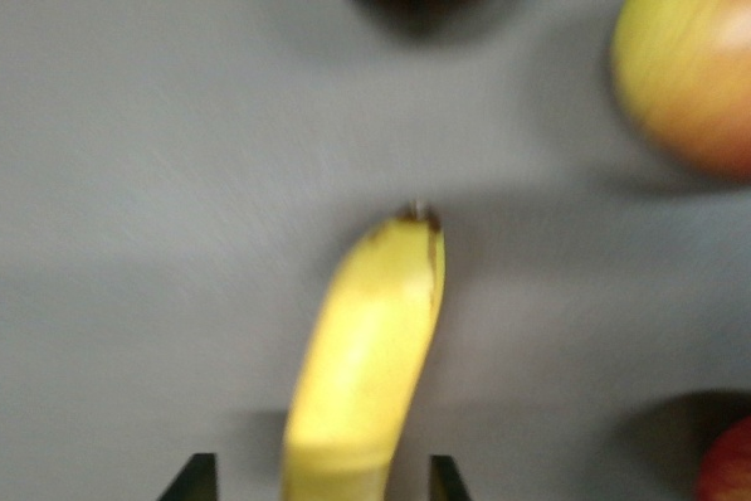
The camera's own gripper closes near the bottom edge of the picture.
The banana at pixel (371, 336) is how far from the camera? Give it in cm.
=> 14.9cm
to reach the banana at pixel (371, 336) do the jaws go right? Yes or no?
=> yes
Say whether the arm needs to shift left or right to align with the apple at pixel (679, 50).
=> right
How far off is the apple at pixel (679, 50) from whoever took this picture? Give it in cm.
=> 11.6cm
